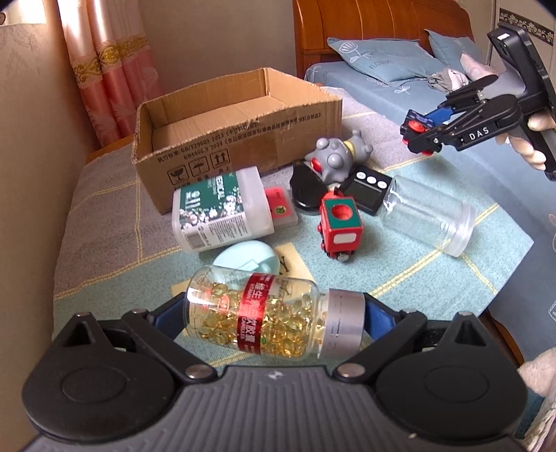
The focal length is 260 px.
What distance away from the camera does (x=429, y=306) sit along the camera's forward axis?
0.613 feet

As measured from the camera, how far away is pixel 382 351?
67mm

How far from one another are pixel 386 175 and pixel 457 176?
11.7 centimetres

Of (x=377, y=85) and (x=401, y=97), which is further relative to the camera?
(x=377, y=85)

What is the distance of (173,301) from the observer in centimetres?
11.8

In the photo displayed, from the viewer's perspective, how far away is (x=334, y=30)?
966 mm

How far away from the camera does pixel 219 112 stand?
1.410 ft

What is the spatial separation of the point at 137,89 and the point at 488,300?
0.819 metres

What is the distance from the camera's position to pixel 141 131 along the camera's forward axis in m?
0.310

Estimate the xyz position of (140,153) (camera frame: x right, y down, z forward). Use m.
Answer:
(-0.154, -0.092, 0.257)

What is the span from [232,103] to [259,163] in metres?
0.245

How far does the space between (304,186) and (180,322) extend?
0.660 ft

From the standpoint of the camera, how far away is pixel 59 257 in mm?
245

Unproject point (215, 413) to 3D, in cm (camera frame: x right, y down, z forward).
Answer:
(-1.3, 3.8, 4.5)

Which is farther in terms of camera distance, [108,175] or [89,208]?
[108,175]

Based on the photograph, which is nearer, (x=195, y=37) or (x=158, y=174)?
(x=158, y=174)

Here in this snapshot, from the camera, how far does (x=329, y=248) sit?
0.674 feet

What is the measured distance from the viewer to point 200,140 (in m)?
0.239

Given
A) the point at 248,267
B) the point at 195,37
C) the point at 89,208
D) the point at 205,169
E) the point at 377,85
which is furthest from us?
the point at 195,37

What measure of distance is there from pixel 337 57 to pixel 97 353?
1422 millimetres

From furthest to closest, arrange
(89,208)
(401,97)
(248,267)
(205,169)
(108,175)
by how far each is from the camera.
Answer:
(401,97) > (108,175) > (89,208) > (205,169) > (248,267)

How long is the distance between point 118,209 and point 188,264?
5.89 inches

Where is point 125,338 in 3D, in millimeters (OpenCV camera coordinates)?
(-57, 40, 81)
